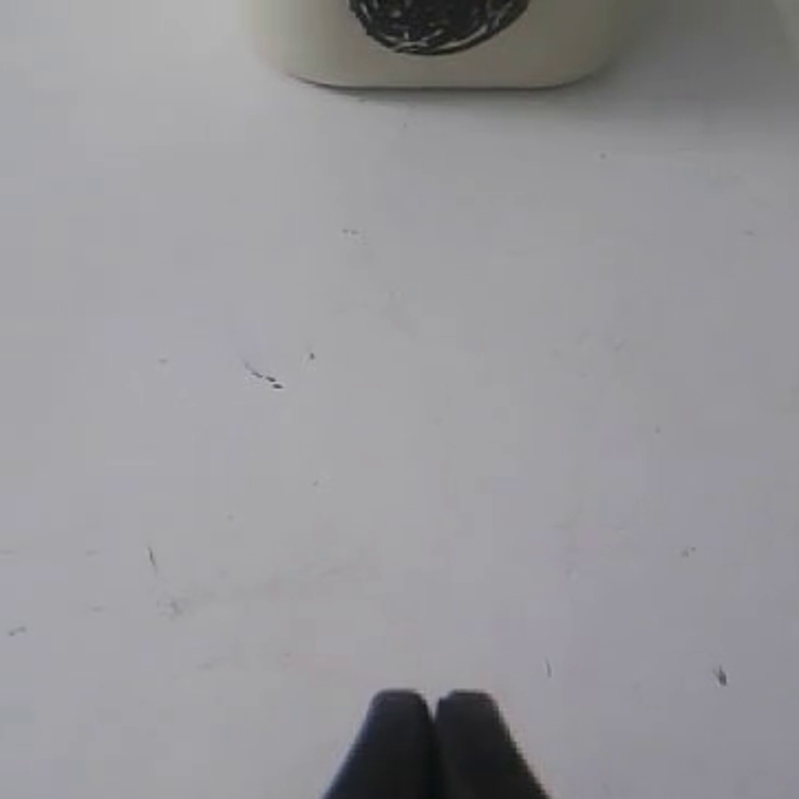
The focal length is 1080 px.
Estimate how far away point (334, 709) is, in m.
0.24
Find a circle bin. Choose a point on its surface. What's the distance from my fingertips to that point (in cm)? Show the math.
Where the fingertips would meet: pixel (432, 770), depth ~ 12.0 cm
Circle bin: pixel (329, 43), depth ~ 40.8 cm
Forward = object depth - fingertip depth = 40.8 - 12.0 = 28.8 cm
Right of the fingertips ~ -3.4 cm
Down from the fingertips ~ -19.5 cm
Total distance = sqrt(forward**2 + right**2 + down**2) = sqrt(28.8**2 + (-3.4)**2 + (-19.5)**2) = 34.9 cm
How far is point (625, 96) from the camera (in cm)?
44.2
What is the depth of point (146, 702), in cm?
23.7
